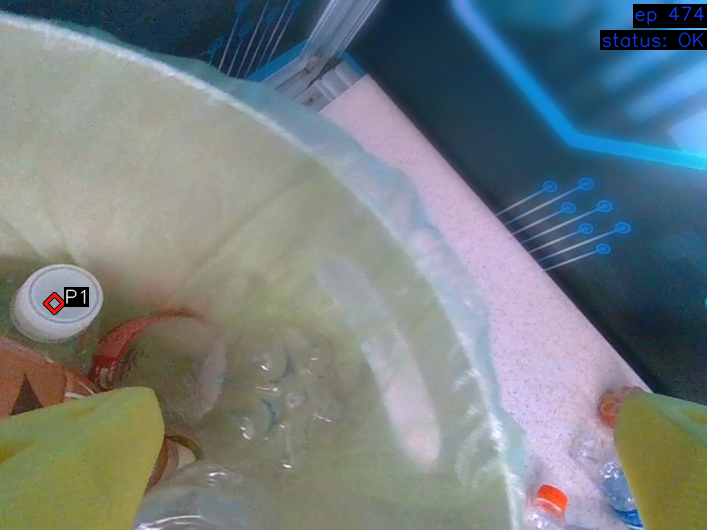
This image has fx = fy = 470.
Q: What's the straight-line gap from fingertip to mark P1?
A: 0.186m
